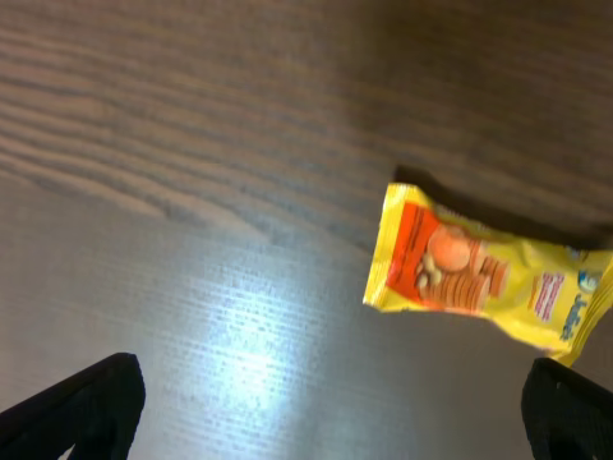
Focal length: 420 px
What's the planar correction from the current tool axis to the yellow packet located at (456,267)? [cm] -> right 6.0 cm, then down 2.9 cm
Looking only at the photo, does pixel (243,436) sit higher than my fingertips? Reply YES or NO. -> NO
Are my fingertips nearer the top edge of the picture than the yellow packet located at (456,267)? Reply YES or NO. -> NO
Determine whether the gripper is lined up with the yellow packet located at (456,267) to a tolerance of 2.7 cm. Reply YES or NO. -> NO
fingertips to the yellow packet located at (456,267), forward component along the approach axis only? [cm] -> 9.7 cm
